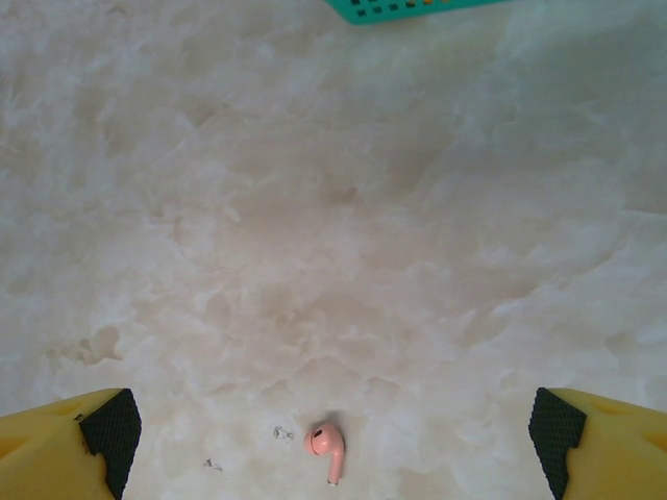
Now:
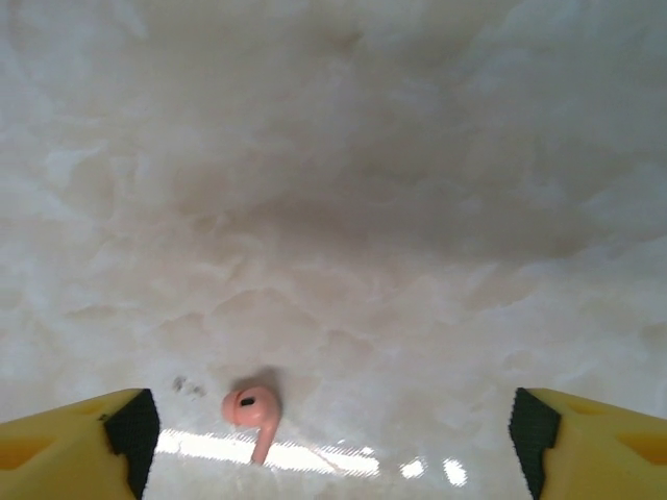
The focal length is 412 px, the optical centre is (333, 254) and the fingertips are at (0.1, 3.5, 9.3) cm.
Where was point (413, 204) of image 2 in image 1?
[406, 283]
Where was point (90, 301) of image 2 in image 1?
[221, 382]
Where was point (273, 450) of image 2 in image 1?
[344, 476]
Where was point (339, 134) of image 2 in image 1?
[352, 249]
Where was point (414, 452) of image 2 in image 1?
[448, 467]
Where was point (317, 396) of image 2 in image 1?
[368, 429]
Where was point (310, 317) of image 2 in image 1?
[354, 371]
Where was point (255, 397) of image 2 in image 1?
[322, 429]
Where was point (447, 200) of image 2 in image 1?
[429, 275]
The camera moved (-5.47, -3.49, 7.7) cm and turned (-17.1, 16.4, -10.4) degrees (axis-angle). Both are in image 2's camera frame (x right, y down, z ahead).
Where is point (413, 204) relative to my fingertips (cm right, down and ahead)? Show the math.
In image 1: (406, 283)
Lens distortion: small
With the camera's turn undone = (406, 283) rotated by (17.1, -16.4, 10.4) degrees = (292, 161)
Shift in x = 292 − 413 = -121 px
Pixels from centre = 292 − 333 = -41 px
Depth = (focal length × move right − pixels from centre × move ahead) / shift = (412 × (-5.47) − (-41) × 7.7) / (-121) = (-2253.64 − (-315.7)) / (-121) = -1937.94 / (-121) = 16.0 cm
Right of the camera = (x − centre x) × depth / focal length = (413 − 333) × 16.0 / 412 = 3.1 cm
Down from the camera = (y − centre y) × depth / focal length = (204 − 254) × 16.0 / 412 = -1.9 cm
Offset = (right, down, depth) − fingertips = (3.1, -1.9, 16.0) − (0.1, 3.5, 9.3) = (3.0, -5.4, 6.7) cm
Between the fingers? no
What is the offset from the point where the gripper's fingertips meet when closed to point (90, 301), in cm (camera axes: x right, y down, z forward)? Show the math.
In image 1: (221, 382)
Lens distortion: small
With the camera's turn undone = (221, 382) rotated by (17.1, -16.4, 10.4) degrees = (75, 228)
Shift in y = 228 − 301 = -73 px
Pixels from centre = 228 − 254 = -26 px
Depth = (focal length × move down − pixels from centre × move ahead) / shift = (412 × (-3.49) − (-26) × 7.7) / (-73) = (-1437.88 − (-200.2)) / (-73) = -1237.68 / (-73) = 17.0 cm
Right of the camera ≈ -10.2 cm
Down from the camera ≈ 2.0 cm
Offset = (right, down, depth) − fingertips = (-10.2, 2.0, 17.0) − (0.1, 3.5, 9.3) = (-10.3, -1.5, 7.7) cm
Between the fingers? no
